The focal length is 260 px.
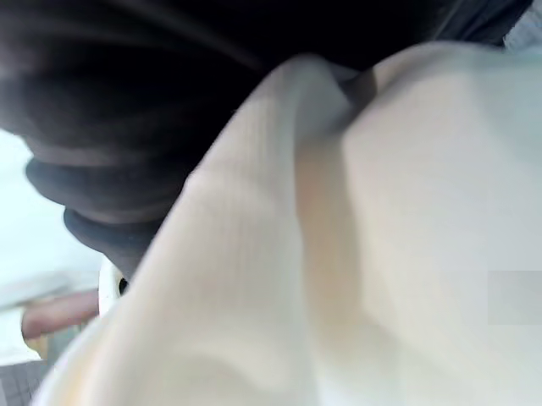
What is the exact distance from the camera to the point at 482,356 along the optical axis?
60mm

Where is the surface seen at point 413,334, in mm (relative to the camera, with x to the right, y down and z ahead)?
(39, 32, 67)

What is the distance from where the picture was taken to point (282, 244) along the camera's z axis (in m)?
0.06

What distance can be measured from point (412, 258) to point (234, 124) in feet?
0.18

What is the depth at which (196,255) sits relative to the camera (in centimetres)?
5.4

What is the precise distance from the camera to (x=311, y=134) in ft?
0.23

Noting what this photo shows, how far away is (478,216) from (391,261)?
0.02 meters

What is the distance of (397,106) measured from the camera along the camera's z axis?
7.1 centimetres

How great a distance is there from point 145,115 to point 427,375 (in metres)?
0.10

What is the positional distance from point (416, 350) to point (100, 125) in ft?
0.33

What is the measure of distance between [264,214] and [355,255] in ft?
0.10

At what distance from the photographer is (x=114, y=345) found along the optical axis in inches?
1.96

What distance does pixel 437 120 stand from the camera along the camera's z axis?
0.07m

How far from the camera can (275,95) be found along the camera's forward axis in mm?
61

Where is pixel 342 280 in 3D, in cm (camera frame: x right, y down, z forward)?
(2.0, 1.7, 6.6)

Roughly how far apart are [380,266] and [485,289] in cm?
2.4

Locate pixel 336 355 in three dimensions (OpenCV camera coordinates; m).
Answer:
(0.019, 0.037, 0.066)

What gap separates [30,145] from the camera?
0.232 feet
